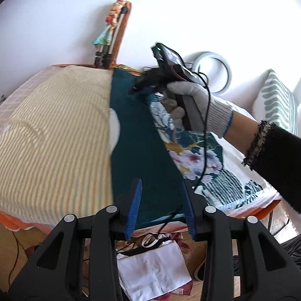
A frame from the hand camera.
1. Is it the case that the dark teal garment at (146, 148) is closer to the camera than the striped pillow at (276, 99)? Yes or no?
Yes
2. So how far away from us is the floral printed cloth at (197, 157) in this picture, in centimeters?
I'd say 30 centimetres.
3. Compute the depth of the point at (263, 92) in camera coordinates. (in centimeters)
69 centimetres from the camera.
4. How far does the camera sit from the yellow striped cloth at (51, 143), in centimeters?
Approximately 21 centimetres.
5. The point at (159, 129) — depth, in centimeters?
Approximately 33 centimetres.
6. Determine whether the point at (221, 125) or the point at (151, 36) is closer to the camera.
The point at (221, 125) is nearer the lens.
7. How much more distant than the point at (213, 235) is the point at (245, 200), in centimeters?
Something like 20 centimetres.
